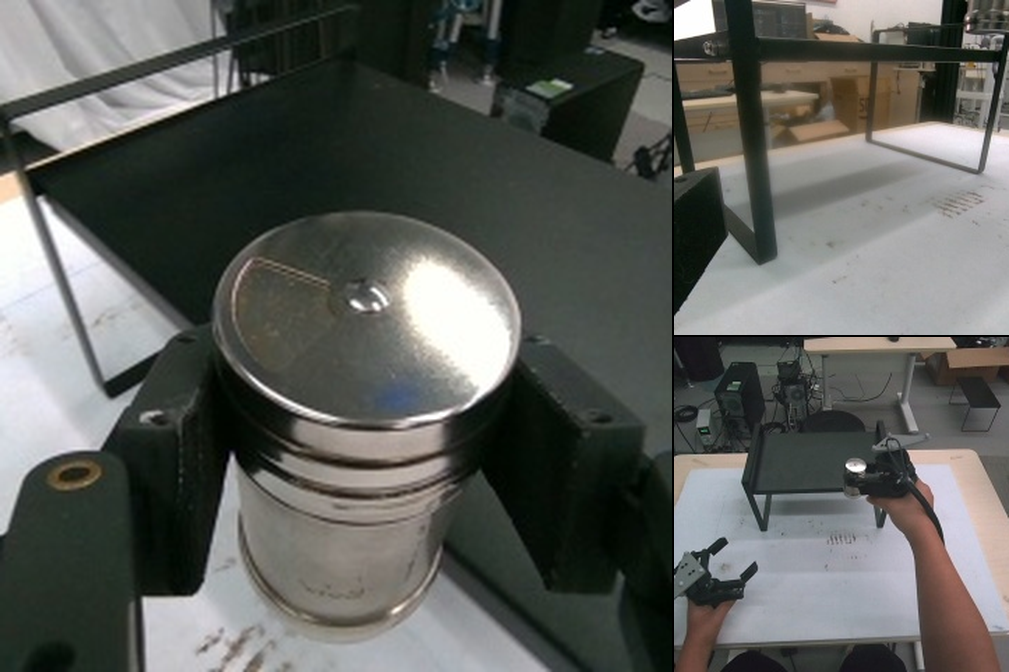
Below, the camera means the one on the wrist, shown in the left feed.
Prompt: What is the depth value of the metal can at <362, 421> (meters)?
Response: The metal can at <362, 421> sits about 0.06m away.

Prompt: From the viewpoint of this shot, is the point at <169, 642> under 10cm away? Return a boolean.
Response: false

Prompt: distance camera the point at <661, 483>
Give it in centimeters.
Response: Estimated at 7cm.

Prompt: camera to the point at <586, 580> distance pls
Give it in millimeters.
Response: The depth is 78mm.

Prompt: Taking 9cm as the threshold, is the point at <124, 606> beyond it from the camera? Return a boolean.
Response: false

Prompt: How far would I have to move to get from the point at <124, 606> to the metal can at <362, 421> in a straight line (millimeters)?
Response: ~29mm

